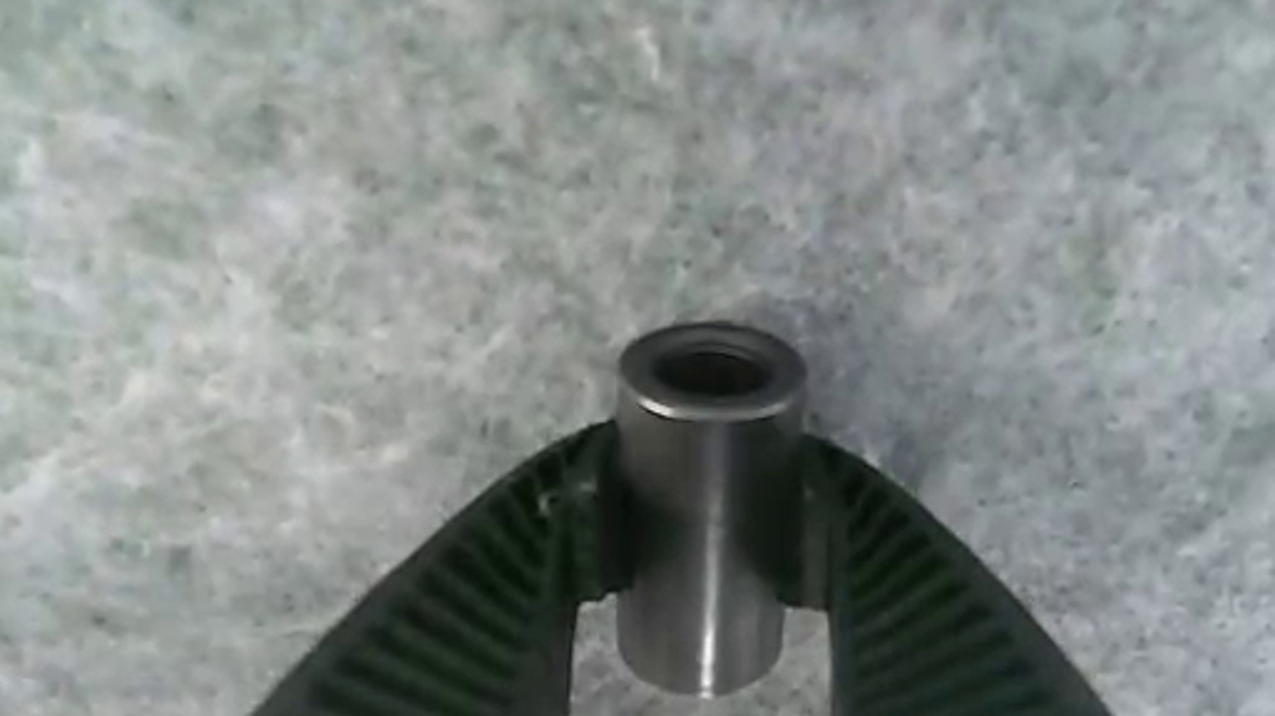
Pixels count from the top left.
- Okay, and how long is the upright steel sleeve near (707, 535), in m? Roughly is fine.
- Around 0.04 m long.
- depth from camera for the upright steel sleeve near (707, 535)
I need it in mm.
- Roughly 109 mm from the viewpoint.
